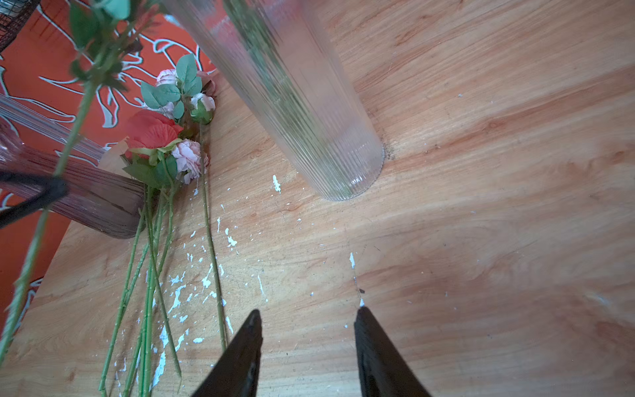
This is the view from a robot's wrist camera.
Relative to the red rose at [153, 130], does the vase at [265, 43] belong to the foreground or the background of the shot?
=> the foreground
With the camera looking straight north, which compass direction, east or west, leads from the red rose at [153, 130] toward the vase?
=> east
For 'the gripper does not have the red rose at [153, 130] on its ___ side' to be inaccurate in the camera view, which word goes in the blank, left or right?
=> left
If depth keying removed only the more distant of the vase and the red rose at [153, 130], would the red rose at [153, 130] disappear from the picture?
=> yes
